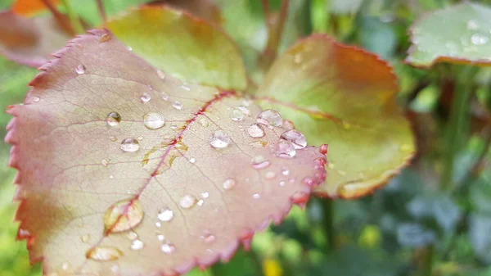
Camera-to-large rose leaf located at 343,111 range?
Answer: 0.126 m
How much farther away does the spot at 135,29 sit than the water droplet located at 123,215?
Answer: 0.036 m
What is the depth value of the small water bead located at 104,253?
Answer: 0.093 m
